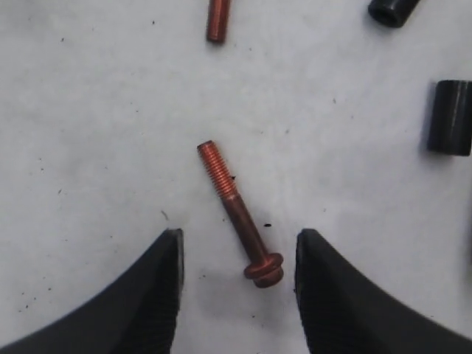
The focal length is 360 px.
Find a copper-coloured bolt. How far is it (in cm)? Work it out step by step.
Position in the image: (237, 214)
Endpoints: (221, 155), (271, 286)
Span in the image = √((271 − 221)² + (286 − 155)²) = 140 px
True span ≈ 6.6 cm
Depth = focal length × true span ÷ span in the image = 360 × 6.6 ÷ 140 = 17.0 cm
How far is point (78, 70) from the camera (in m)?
0.170
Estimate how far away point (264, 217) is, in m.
0.180
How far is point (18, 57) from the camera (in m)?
0.169
